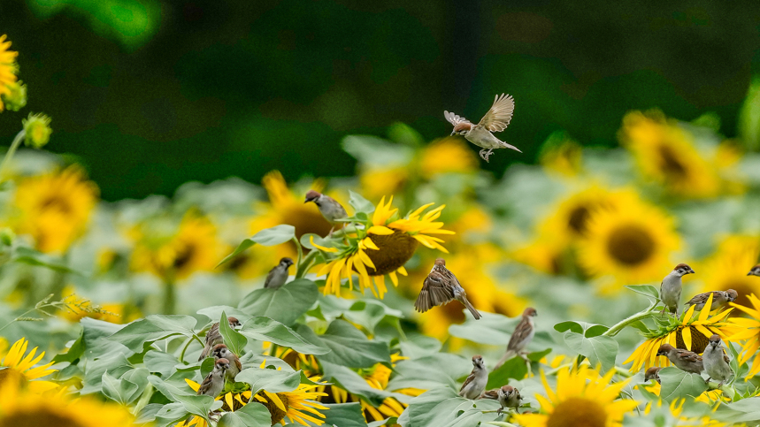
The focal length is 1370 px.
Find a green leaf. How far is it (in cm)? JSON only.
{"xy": [281, 301], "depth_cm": 270.7}
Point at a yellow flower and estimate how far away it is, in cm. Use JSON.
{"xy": [384, 249], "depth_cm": 263.6}
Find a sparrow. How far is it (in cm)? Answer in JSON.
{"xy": [486, 125], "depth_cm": 281.4}
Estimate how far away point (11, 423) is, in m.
1.874
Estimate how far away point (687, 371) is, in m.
2.434
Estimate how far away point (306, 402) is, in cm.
252.5
